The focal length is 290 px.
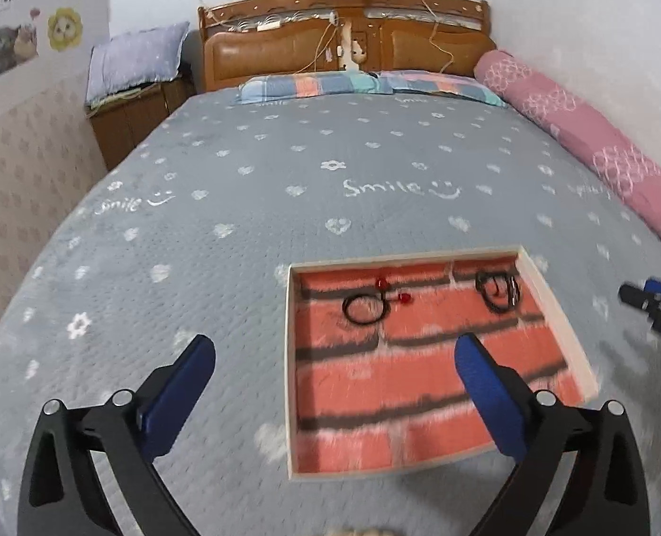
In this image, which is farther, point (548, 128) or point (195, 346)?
point (548, 128)

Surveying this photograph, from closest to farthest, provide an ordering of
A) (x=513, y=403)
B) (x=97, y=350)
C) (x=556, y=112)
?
(x=513, y=403), (x=97, y=350), (x=556, y=112)

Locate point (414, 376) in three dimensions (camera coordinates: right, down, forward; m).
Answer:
(0.086, 0.112, 0.279)

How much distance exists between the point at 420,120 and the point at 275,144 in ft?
1.63

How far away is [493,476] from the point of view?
19.3cm

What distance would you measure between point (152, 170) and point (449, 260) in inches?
29.37

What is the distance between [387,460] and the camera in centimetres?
22.1

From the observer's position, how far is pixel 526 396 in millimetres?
67

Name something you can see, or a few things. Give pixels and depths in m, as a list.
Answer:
- shallow white-rimmed tray [292, 371]: 0.275 m
- wooden nightstand [129, 119]: 1.208 m
- wooden headboard [347, 44]: 1.262 m

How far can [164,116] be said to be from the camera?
1.24m

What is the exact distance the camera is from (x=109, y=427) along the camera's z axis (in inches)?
2.03

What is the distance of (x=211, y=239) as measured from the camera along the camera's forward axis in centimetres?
44.5

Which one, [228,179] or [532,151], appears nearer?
[228,179]

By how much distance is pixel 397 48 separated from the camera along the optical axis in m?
1.27

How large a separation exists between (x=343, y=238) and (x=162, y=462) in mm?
381

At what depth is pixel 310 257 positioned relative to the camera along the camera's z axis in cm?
41.1

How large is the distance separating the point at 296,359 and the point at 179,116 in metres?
1.23

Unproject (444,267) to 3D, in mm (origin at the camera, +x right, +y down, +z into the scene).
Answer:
(151, 0, 370)
